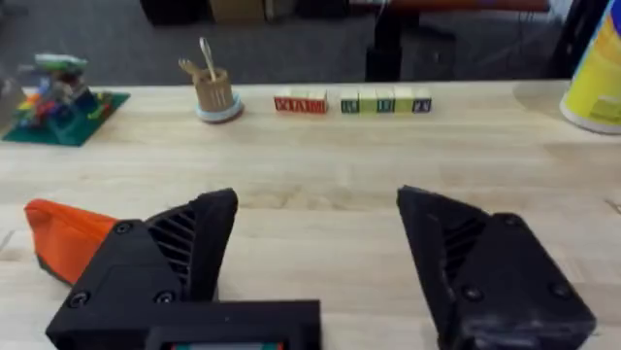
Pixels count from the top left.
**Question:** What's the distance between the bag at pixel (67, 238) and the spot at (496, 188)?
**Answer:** Taking depth into account, the bag at pixel (67, 238) and the spot at (496, 188) are 51.1 cm apart.

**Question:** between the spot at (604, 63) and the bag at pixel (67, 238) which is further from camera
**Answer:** Seen from the camera, of the spot at (604, 63) and the bag at pixel (67, 238) the further one is the spot at (604, 63).

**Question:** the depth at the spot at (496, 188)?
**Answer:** The depth of the spot at (496, 188) is 47.6 cm.

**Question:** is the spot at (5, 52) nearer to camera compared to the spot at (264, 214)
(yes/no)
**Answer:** no

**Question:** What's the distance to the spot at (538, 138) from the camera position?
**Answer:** Measured from the camera, the spot at (538, 138) is 54.0 cm away.

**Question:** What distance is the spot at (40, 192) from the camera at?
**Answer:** The distance between the camera and the spot at (40, 192) comes out to 52.8 cm.

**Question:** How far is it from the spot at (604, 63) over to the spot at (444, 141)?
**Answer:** distance from the spot at (604, 63) to the spot at (444, 141) is roughly 23.2 cm

